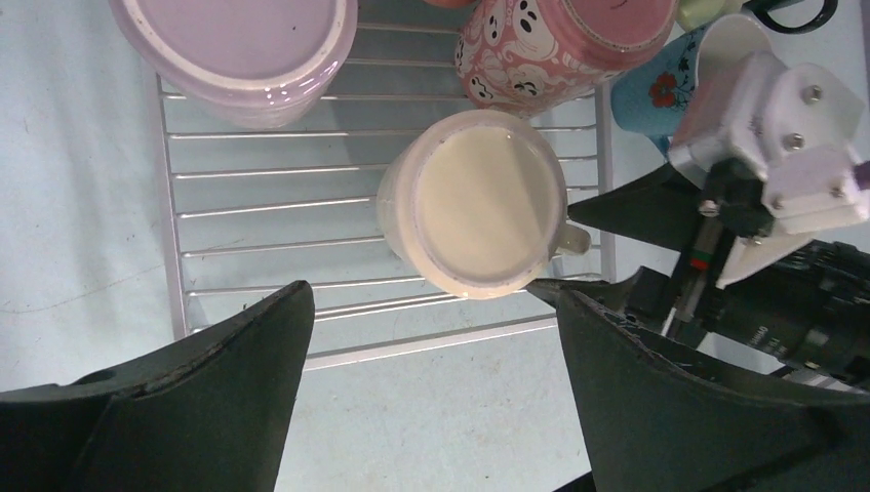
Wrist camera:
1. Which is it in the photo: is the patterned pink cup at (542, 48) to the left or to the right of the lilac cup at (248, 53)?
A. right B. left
A
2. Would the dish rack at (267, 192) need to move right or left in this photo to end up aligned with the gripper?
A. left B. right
B
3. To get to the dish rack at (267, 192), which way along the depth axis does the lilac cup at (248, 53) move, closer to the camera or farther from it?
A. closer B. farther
B
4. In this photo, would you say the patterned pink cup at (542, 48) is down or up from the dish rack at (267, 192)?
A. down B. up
B
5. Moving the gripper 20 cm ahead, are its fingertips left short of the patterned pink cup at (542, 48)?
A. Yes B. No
B
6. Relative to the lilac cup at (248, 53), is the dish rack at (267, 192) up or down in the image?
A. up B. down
B
